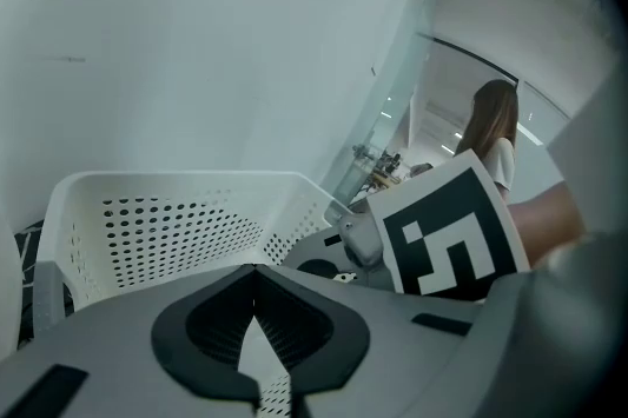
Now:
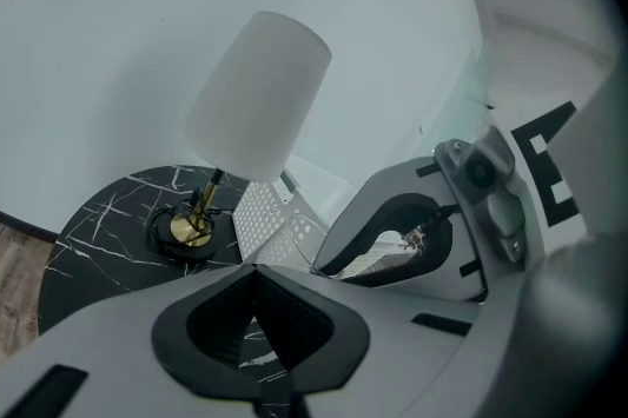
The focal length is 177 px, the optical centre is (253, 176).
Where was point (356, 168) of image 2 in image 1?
[305, 135]
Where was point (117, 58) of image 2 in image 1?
out of view
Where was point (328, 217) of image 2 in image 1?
[280, 231]
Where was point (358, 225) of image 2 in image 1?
moved
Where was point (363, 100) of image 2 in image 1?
[297, 36]
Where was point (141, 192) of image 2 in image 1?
out of view
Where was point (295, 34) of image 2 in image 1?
out of view
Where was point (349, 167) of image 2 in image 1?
[296, 136]
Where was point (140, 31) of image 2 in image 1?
out of view
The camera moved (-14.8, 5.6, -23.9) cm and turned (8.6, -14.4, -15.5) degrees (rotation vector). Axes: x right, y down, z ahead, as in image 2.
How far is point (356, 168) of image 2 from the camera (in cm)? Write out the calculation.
In image 1: (305, 135)
Lens distortion: too large to triangulate
Depth: about 83.9 cm
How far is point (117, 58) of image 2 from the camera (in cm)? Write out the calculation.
In image 1: out of view, so can't triangulate
Depth: about 34.2 cm
